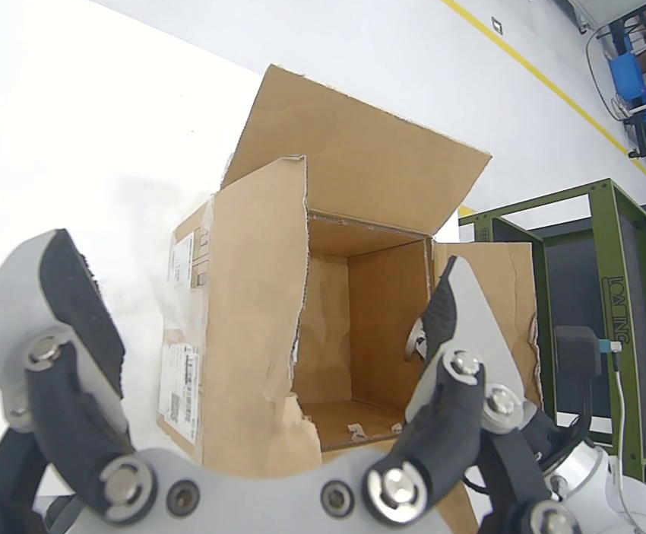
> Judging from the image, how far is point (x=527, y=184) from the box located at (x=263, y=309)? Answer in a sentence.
Taking depth into account, point (x=527, y=184) and the box located at (x=263, y=309) are 2.64 metres apart.
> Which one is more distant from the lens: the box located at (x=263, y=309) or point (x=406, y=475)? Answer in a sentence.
When the box located at (x=263, y=309) and point (x=406, y=475) are compared by camera distance, the farther is the box located at (x=263, y=309).
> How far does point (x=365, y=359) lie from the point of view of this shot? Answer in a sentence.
Relative to the camera, point (x=365, y=359) sits at a depth of 0.57 metres.
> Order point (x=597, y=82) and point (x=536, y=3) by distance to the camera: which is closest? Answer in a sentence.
Between point (x=597, y=82) and point (x=536, y=3), the one more in the foreground is point (x=536, y=3).
